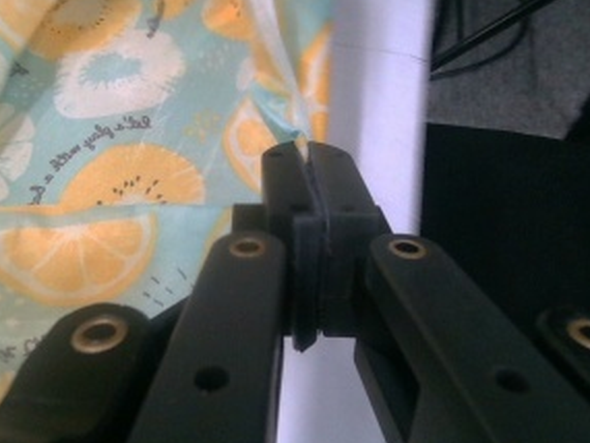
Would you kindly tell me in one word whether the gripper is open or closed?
Closed

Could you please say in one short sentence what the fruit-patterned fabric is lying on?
The fruit-patterned fabric is lying on a white surface.

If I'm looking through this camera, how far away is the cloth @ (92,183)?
131 mm.

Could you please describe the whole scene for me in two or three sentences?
A black robotic gripper reaches into the view from the bottom of the photo. There is a light blue-green fabric printed with orange and kiwi slices, along with a white surface. On the right are a dark area, a patch of grey and some dark cables or rods.

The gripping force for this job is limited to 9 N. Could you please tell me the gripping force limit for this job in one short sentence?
The gripping force limit is 9 N.

